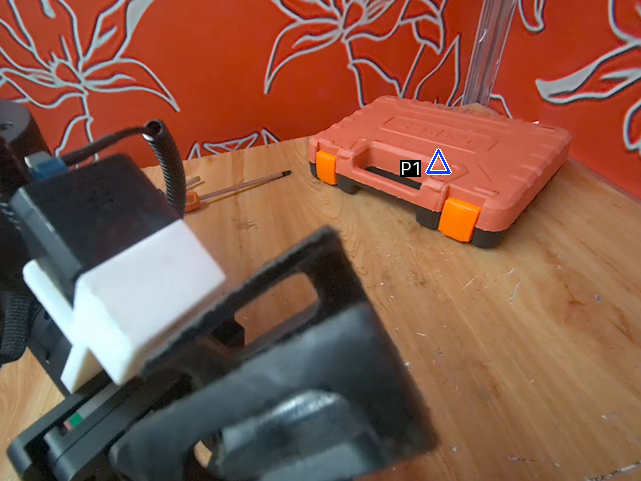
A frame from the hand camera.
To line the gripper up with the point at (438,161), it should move 188 mm right and 16 mm up.
